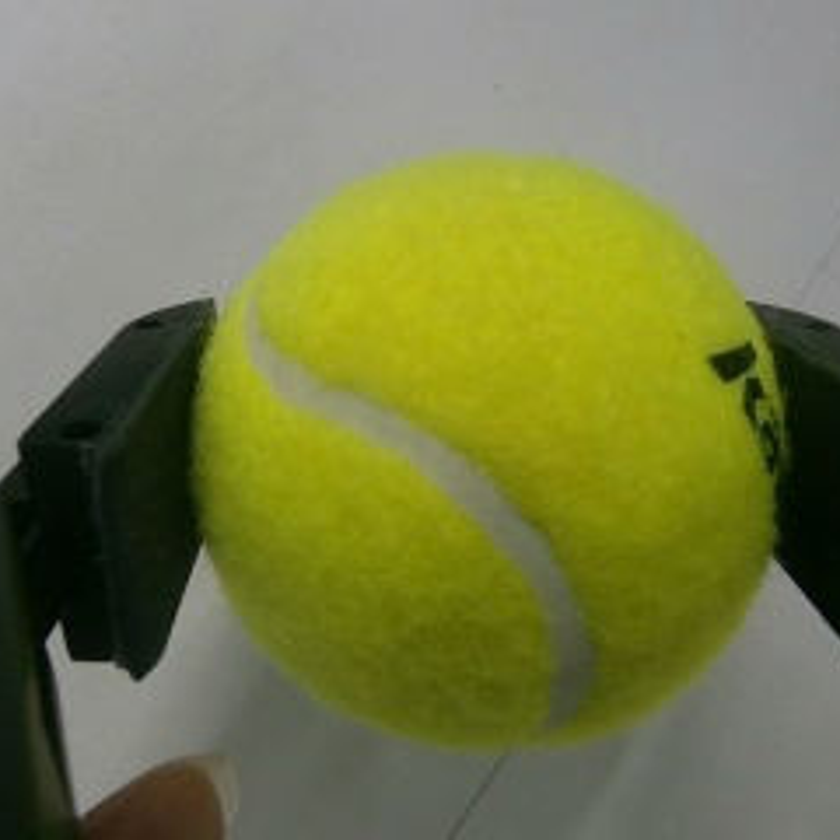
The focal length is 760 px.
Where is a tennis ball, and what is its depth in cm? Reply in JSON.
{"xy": [491, 435], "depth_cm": 7.2}
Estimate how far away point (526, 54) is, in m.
0.179
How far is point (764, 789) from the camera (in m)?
0.131
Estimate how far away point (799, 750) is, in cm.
13.3
